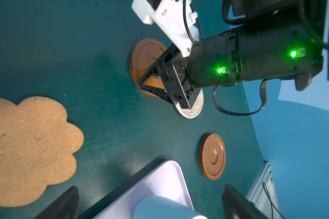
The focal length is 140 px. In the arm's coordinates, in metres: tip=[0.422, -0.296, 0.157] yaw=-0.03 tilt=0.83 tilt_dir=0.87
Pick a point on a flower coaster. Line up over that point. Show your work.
Flower coaster: pixel (10, 149)
Where the gripper would land: (94, 159)
Offset right in the image: about -0.090 m
Offset up in the image: about 0.019 m
Image right, in the arm's axes = (cos(yaw), sin(yaw)) = (cos(-0.03), sin(-0.03)) = (1.000, -0.030)
Image up, in the arm's axes = (-sin(yaw), cos(yaw)) = (0.030, 1.000)
Move = offset right * image right + offset up * image up = -0.090 * (1.000, -0.030) + 0.019 * (0.030, 1.000) = (-0.089, 0.022) m
Goal = tip + move = (0.422, -0.296) + (-0.089, 0.022) = (0.333, -0.274) m
Distance to move = sqrt((-0.089)^2 + 0.022^2) = 0.092 m
Lined up before the move (within 0.02 m)? 0.092 >= 0.02, so no
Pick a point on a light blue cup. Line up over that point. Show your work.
Light blue cup: pixel (161, 209)
Where the gripper would land: (94, 159)
Offset right in the image: about 0.084 m
Offset up in the image: about -0.066 m
Image right, in the arm's axes = (cos(yaw), sin(yaw)) = (cos(-0.03), sin(-0.03)) = (1.000, -0.030)
Image up, in the arm's axes = (-sin(yaw), cos(yaw)) = (0.030, 1.000)
Move = offset right * image right + offset up * image up = 0.084 * (1.000, -0.030) + (-0.066) * (0.030, 1.000) = (0.082, -0.069) m
Goal = tip + move = (0.422, -0.296) + (0.082, -0.069) = (0.504, -0.365) m
Distance to move = sqrt(0.082^2 + (-0.069)^2) = 0.107 m
Lined up before the move (within 0.02 m)? 0.107 >= 0.02, so no
